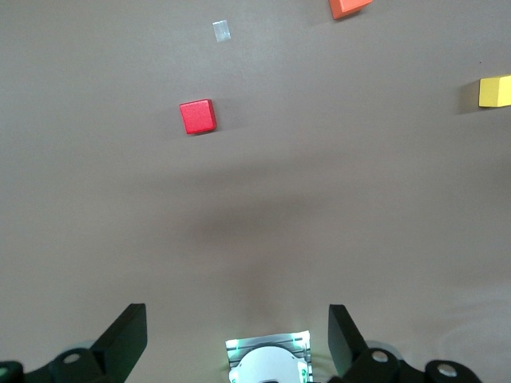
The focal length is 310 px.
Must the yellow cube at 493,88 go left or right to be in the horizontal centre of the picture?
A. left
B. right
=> A.
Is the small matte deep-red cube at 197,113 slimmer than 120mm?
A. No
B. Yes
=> B.
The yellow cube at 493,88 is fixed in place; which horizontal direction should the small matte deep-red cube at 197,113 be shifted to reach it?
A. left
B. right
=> B.
